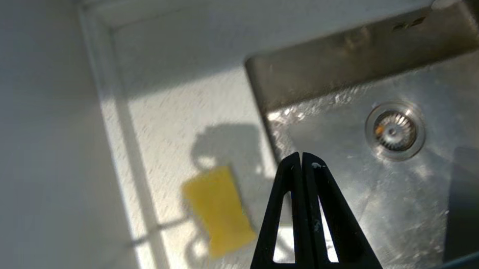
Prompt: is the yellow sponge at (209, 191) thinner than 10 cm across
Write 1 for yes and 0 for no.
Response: 1

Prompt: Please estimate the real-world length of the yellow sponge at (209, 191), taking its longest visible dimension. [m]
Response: My estimate is 0.096 m.

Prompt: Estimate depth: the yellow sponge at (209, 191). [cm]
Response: I'd say 39.0 cm.

